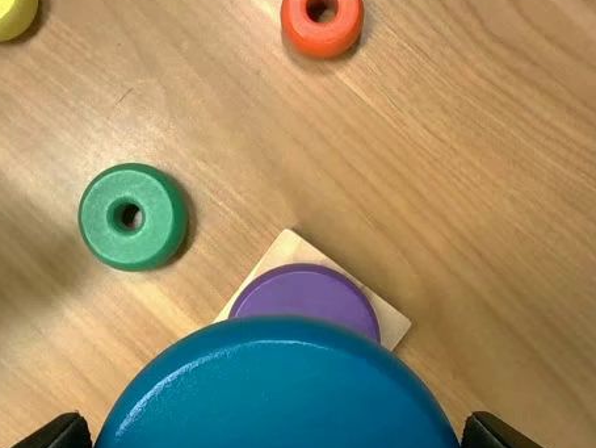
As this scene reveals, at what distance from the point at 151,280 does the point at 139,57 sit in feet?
0.413

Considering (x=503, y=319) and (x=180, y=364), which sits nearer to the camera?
(x=180, y=364)

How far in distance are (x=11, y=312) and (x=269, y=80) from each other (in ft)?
0.652

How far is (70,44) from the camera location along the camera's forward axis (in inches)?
11.32

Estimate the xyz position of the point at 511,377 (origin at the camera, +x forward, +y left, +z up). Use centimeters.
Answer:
(28.5, -12.0, -8.7)

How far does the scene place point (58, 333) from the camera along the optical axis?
283 mm

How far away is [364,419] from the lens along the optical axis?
8.1cm

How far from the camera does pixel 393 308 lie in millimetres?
265

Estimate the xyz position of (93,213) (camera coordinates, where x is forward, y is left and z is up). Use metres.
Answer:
(0.266, 0.108, 0.005)

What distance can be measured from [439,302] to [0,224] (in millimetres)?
254

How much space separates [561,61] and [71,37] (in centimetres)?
27.2

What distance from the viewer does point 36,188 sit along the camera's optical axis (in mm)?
285

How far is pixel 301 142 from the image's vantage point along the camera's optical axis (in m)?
0.287

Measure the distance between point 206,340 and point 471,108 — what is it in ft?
0.810

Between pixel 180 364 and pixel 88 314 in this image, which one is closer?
pixel 180 364

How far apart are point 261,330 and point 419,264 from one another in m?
0.216

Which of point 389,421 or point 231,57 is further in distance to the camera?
point 231,57

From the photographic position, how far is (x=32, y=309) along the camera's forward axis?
0.930ft

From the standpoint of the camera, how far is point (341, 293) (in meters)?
0.247

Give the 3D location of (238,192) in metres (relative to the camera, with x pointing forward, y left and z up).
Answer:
(0.286, 0.034, 0.017)

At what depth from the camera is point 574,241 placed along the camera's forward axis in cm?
28.7
